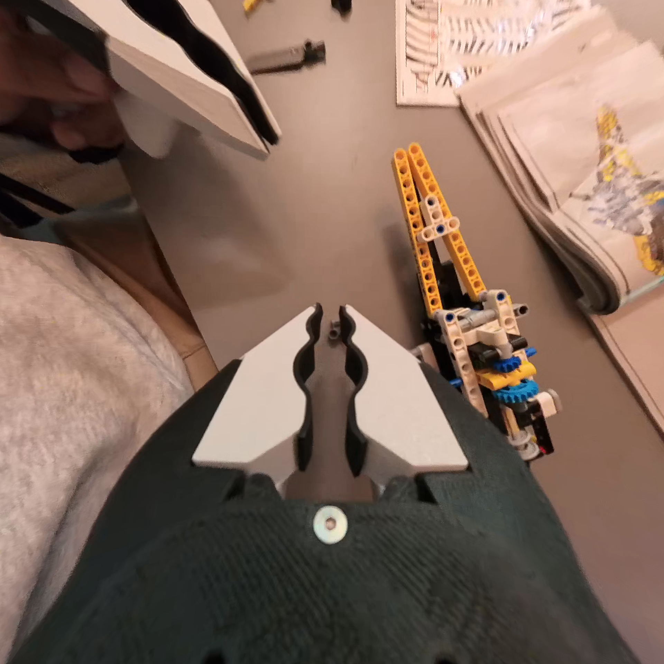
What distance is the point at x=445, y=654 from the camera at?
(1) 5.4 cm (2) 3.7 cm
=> (2)
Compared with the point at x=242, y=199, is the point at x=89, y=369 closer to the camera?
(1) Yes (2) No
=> (1)
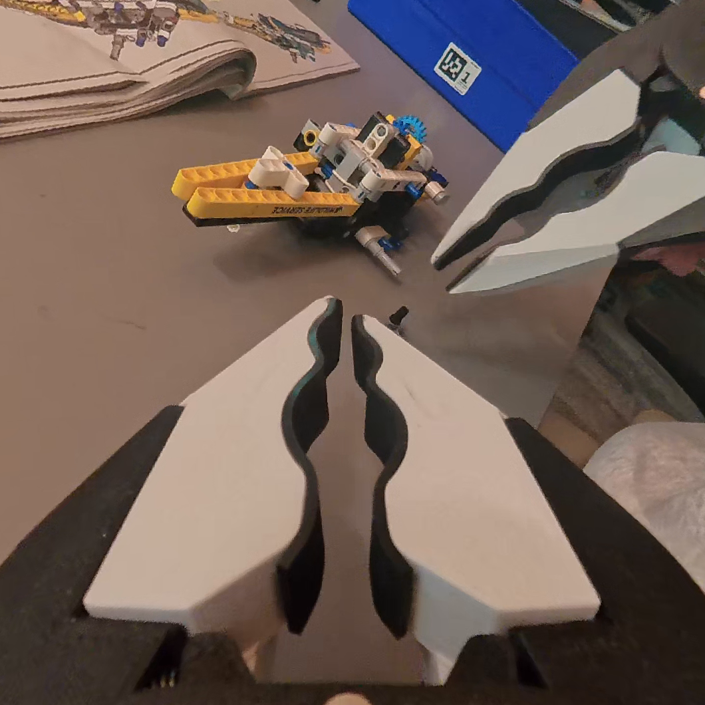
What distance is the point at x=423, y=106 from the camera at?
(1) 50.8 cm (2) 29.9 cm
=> (1)
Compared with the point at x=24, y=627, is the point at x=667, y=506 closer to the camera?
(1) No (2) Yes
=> (1)
